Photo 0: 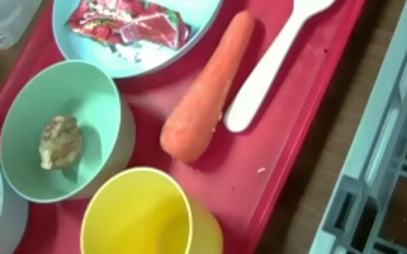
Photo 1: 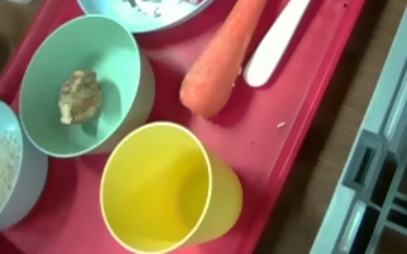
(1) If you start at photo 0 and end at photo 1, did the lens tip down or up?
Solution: Down.
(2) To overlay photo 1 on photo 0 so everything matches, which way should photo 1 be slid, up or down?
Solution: Down.
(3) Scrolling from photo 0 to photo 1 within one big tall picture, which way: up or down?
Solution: Down.
